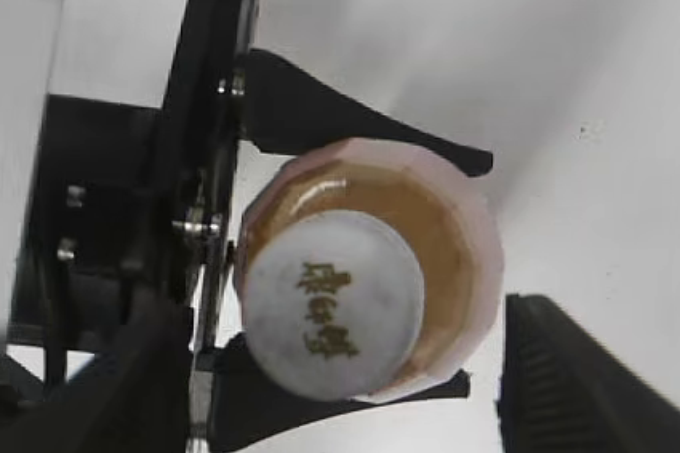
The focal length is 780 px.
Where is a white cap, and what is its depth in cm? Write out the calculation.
Location: (335, 290)
Endpoints: (332, 212), (332, 399)
Size in pixels = 399 - 212 = 187 px
Physical size ≈ 2.8 cm
Distance = focal length * physical size / size in pixels = 780 * 2.8 / 187 = 11.7 cm
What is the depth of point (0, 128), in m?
0.13
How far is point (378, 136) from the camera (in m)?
0.20
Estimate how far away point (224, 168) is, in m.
0.21
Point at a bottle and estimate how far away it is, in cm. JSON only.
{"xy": [370, 269], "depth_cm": 11.8}
